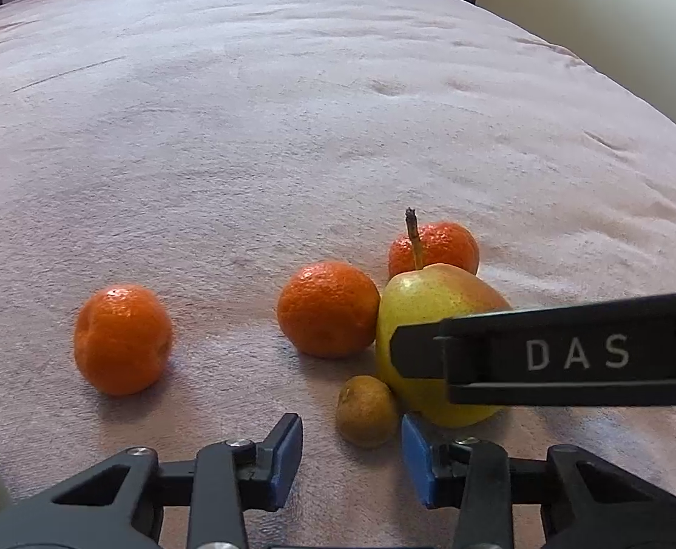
Estimate the camera's range to the small brown fruit at [367, 410].
Answer: 166 mm.
What distance is the spot at [636, 312] from the camera at?
Answer: 62 mm.
